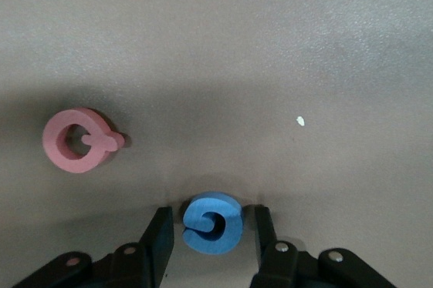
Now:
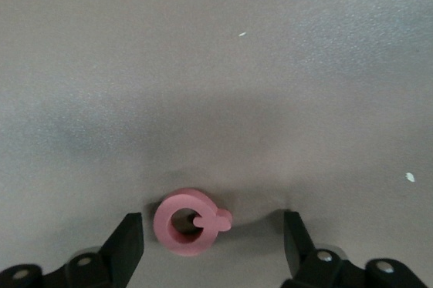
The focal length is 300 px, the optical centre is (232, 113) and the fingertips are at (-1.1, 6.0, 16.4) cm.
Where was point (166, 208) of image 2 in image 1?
[58, 119]
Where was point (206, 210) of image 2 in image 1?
[95, 128]
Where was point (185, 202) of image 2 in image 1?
[76, 117]
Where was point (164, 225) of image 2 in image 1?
[52, 135]
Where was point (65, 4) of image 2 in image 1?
out of view
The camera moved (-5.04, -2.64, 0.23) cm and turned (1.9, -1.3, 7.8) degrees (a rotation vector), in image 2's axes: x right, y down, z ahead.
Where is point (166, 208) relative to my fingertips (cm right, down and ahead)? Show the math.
Match in image 1: (58, 119)
Lens distortion: small
Corrected for the turn = (58, 119) rotated by (-1.9, 1.3, -7.8) degrees = (70, 152)
Disparity in x = 70 − 166 = -96 px
Pixels from centre = 70 − 232 = -162 px
Depth = (focal length × move right − pixels from centre × move ahead) ÷ disparity = (300 × (-5.04) − (-162) × 0.23) ÷ (-96) = (-1512 − (-37.26)) ÷ (-96) = -1474.74 ÷ (-96) = 15.4 cm
Right of the camera = (x − centre x) × depth ÷ focal length = (166 − 232) × 15.4 ÷ 300 = -3.4 cm
Down from the camera = (y − centre y) × depth ÷ focal length = (208 − 113) × 15.4 ÷ 300 = 4.9 cm
Offset = (right, down, depth) − fingertips = (-3.4, 4.9, 15.4) − (-1.1, 6.0, 16.4) = (-2.3, -1.1, -1.0) cm
Would the fingertips close on that exact spot? maybe
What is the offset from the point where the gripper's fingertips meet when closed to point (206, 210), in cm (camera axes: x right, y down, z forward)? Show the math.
Match in image 1: (95, 128)
Lens distortion: small
Corrected for the turn = (95, 128) rotated by (-1.9, 1.3, -7.8) degrees = (107, 156)
Disparity in x = 107 − 206 = -99 px
Pixels from centre = 107 − 232 = -125 px
Depth = (focal length × move right − pixels from centre × move ahead) ÷ disparity = (300 × (-5.04) − (-125) × 0.23) ÷ (-99) = (-1512 − (-28.75)) ÷ (-99) = -1483.25 ÷ (-99) = 15.0 cm
Right of the camera = (x − centre x) × depth ÷ focal length = (206 − 232) × 15.0 ÷ 300 = -1.3 cm
Down from the camera = (y − centre y) × depth ÷ focal length = (210 − 113) × 15.0 ÷ 300 = 4.8 cm
Offset = (right, down, depth) − fingertips = (-1.3, 4.8, 15.0) − (-1.1, 6.0, 16.4) = (-0.2, -1.2, -1.4) cm
Would the fingertips close on that exact spot? maybe
